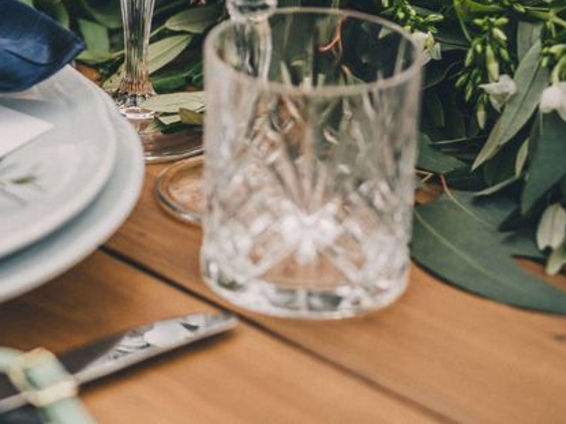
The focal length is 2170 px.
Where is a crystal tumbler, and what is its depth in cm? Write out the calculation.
Location: (310, 162)
Opposite edges: (299, 315), (321, 10)
Span in pixels = sqrt((321 - 299)**2 + (315 - 10)**2) = 306 px
True span ~ 10.2 cm
Depth = focal length * true span / span in pixels = 2170 * 10.2 / 306 = 72.3 cm
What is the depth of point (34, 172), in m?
0.75
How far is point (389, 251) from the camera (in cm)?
72.0
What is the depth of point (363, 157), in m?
0.72
